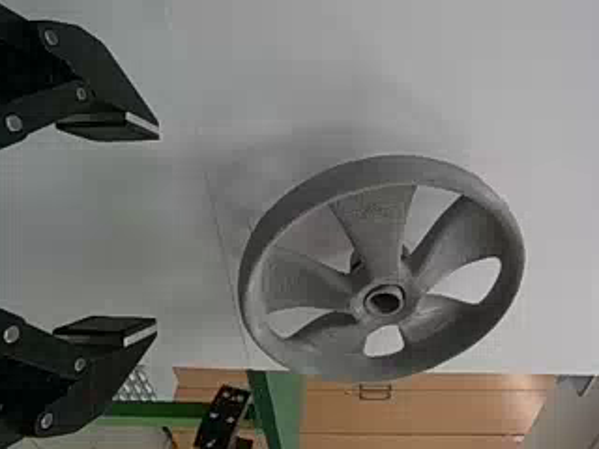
quick check: the spot at x=409, y=277 or the spot at x=253, y=182 closer to cam?
The spot at x=409, y=277, by the look of it.
If I'm looking through this camera, how far away is the white panel @ x=598, y=188? In mm, please. Roughly is fine.
It's 419 mm away.
What's the camera's distance to the spot at x=43, y=214? In mm, please. Roughly is fine.
About 519 mm from the camera.
Range to the gray spoked wheel @ x=296, y=279? In mm, please. Roughly is fine.
About 405 mm from the camera.
At what distance from the camera does the spot at x=371, y=431 appear? In mm, please. Roughly is fine.
Looks like 1670 mm.
